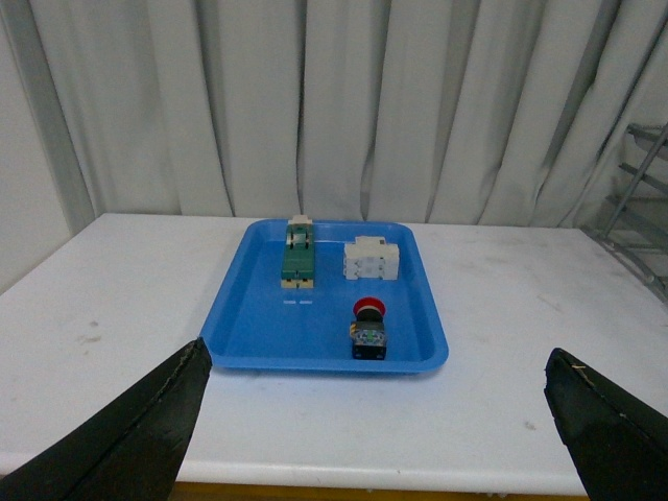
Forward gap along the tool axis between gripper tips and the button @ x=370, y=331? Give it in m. 0.270 meters
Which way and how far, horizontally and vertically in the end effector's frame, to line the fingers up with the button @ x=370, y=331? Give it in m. right by 0.031 meters; down by 0.224 meters
